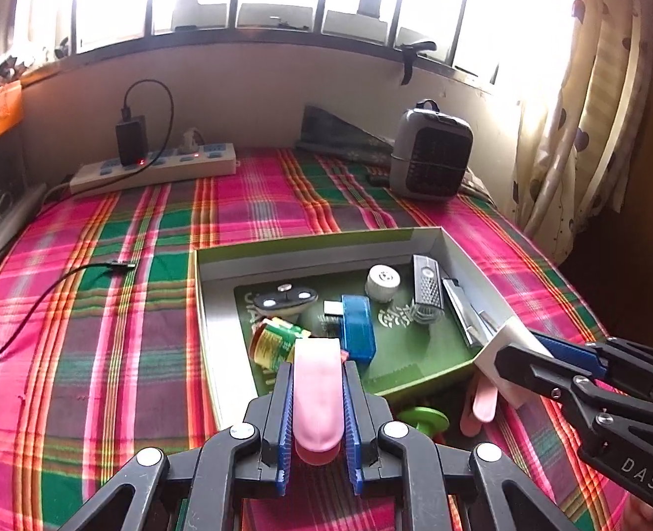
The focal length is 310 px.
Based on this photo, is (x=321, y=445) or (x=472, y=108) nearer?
(x=321, y=445)

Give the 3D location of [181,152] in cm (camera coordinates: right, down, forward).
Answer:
(-21.0, -17.1, 39.2)

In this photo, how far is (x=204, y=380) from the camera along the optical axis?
6.94 inches

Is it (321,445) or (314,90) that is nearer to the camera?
(321,445)

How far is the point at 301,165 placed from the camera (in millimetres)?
464

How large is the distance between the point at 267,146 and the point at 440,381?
0.469 m

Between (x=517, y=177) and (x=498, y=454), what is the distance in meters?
0.624

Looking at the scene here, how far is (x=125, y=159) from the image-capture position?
0.348 meters

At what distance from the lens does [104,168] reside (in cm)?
34.7

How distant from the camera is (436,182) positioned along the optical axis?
0.407 m

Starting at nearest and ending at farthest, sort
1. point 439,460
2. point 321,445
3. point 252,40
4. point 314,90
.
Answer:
point 439,460 → point 321,445 → point 252,40 → point 314,90

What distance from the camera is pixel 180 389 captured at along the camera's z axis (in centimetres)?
16.8

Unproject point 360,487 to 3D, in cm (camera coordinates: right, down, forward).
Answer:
(0.9, 5.5, 6.1)

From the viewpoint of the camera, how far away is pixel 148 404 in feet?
0.506

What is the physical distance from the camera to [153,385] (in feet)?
0.541

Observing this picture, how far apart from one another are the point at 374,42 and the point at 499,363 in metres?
0.549

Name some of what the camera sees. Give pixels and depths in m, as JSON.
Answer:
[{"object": "pink clip", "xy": [315, 401], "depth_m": 0.098}]

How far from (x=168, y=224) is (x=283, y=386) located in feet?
0.877
